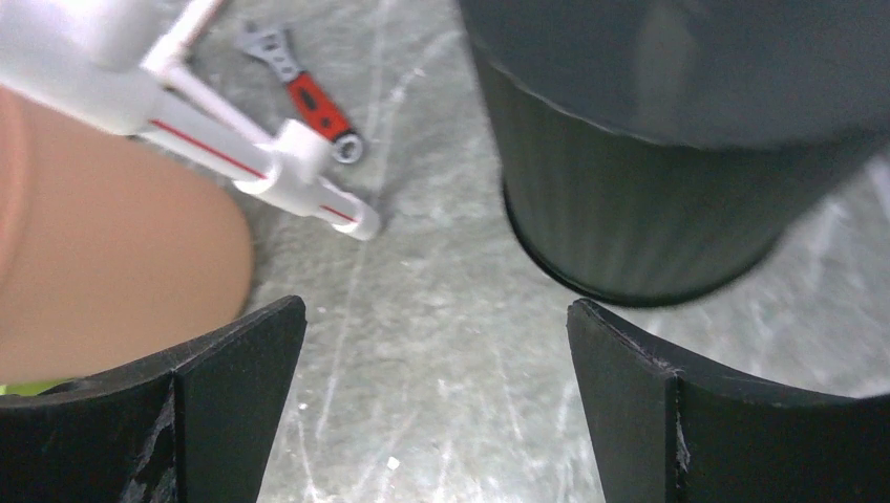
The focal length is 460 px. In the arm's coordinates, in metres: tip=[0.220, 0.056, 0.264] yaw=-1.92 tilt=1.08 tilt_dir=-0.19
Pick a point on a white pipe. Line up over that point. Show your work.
White pipe: at (299, 157)
Going straight down, the gripper lands at: (536, 324)
Error right in the picture ≈ -0.131 m
Error up in the picture ≈ 0.105 m
Picture right, in the arm's axes = (cos(yaw), sin(yaw)) = (cos(-1.92), sin(-1.92)) = (-0.342, -0.940)
Picture up, in the arm's axes = (-sin(yaw), cos(yaw)) = (0.940, -0.342)
Move = error right · picture right + error up · picture up = -0.131 · (-0.342, -0.940) + 0.105 · (0.940, -0.342) = (0.144, 0.087) m
Target = tip + move = (0.220, 0.056) + (0.144, 0.087) = (0.364, 0.143) m
Distance to move = √(0.144² + 0.087²) = 0.168 m
Lined up before moving (within 0.02 m)? 0.168 ≥ 0.02, so no
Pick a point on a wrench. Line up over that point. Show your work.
Wrench: at (313, 105)
Going straight down, the gripper lands at: (536, 324)
Error right in the picture ≈ -0.226 m
Error up in the picture ≈ 0.232 m
Picture right, in the arm's axes = (cos(yaw), sin(yaw)) = (cos(-1.92), sin(-1.92)) = (-0.342, -0.940)
Picture up, in the arm's axes = (-sin(yaw), cos(yaw)) = (0.940, -0.342)
Move = error right · picture right + error up · picture up = -0.226 · (-0.342, -0.940) + 0.232 · (0.940, -0.342) = (0.295, 0.133) m
Target = tip + move = (0.220, 0.056) + (0.295, 0.133) = (0.515, 0.189) m
Distance to move = √(0.295² + 0.133²) = 0.324 m
Lined up before moving (within 0.02 m)? 0.324 ≥ 0.02, so no
